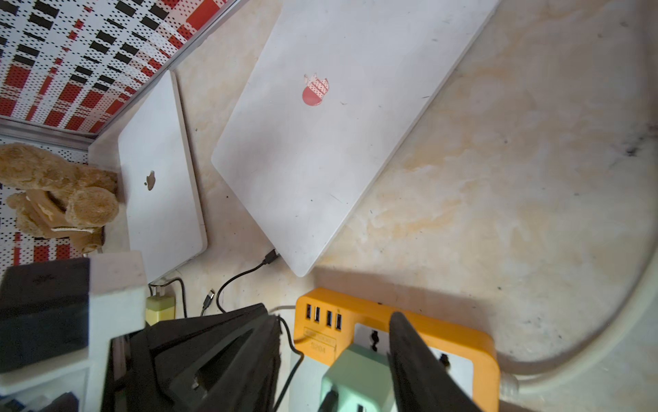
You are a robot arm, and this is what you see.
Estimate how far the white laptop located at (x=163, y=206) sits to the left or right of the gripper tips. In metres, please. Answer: left: 0.279 metres
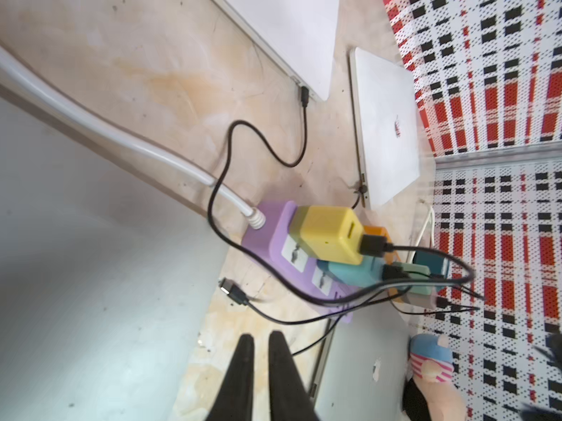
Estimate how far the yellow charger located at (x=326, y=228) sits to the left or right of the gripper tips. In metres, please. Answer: right: 0.046 metres
